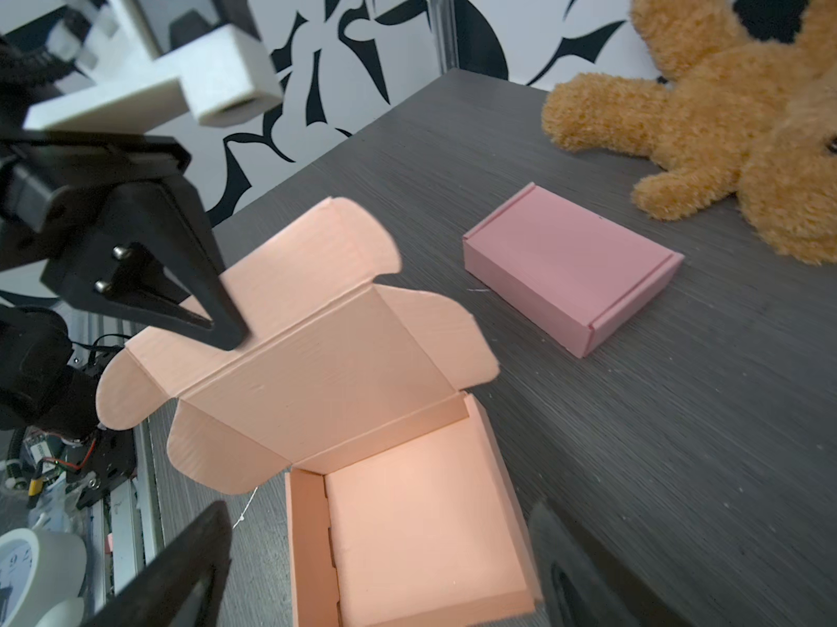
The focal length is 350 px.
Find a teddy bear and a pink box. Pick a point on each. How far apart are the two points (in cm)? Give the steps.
Teddy bear: at (774, 123), depth ~ 28.7 cm
Pink box: at (575, 270), depth ~ 30.4 cm
Gap across the image ~ 18.9 cm
Depth gap = 30.4 - 28.7 = 1.7 cm
Straight-line distance = sqrt(gap across the image**2 + depth gap**2) = sqrt(18.9**2 + 1.7**2) = 19.0 cm
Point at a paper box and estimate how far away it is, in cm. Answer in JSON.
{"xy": [335, 399], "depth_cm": 21.4}
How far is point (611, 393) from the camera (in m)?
0.279
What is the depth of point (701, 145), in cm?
33.5
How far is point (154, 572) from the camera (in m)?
0.070
